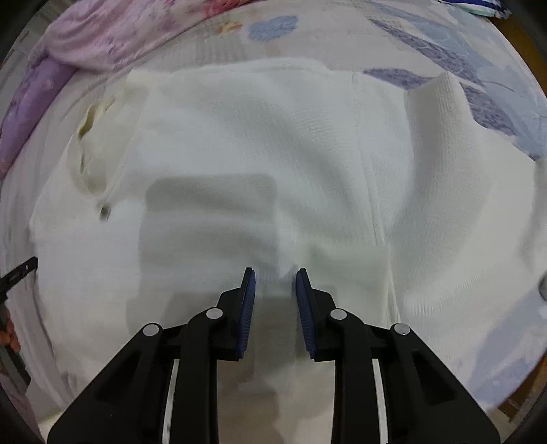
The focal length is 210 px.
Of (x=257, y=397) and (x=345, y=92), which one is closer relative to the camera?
(x=257, y=397)

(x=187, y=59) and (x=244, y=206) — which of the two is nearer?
(x=244, y=206)

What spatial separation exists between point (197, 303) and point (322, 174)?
0.119 m

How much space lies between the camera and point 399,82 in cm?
14.8

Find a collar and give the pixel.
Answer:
(89, 126)

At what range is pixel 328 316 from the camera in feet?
0.252

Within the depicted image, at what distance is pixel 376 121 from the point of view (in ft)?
0.442

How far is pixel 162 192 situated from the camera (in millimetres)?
146

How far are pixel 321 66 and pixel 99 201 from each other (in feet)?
0.846

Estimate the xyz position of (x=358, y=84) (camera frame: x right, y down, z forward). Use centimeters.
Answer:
(7.4, -12.1, 14.3)

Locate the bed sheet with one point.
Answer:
(444,44)

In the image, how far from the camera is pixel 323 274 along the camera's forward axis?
123 millimetres

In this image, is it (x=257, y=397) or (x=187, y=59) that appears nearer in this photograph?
(x=257, y=397)

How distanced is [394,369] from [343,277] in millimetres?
72

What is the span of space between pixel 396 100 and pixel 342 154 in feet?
0.285

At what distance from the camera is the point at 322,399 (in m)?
0.104

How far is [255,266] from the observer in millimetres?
126

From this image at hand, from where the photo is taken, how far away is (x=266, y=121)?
142 mm

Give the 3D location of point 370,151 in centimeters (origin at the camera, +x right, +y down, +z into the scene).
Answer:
(6.8, -5.1, 13.0)
